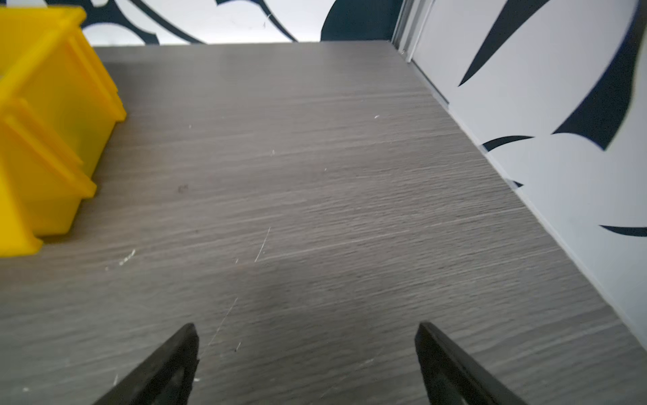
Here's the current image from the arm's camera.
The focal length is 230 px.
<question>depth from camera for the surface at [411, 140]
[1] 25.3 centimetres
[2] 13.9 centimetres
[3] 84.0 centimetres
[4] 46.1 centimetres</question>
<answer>[1]</answer>
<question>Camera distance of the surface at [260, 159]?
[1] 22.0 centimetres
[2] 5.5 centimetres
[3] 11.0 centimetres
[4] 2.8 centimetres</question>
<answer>[1]</answer>
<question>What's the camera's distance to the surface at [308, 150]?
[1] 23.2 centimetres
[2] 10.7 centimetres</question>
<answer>[1]</answer>
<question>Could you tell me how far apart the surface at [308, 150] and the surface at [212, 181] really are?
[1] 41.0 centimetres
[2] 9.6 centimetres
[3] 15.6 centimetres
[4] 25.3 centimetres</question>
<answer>[2]</answer>
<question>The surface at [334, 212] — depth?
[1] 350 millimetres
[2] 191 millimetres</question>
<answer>[2]</answer>
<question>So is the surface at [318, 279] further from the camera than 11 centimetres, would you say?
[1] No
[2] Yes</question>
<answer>[2]</answer>
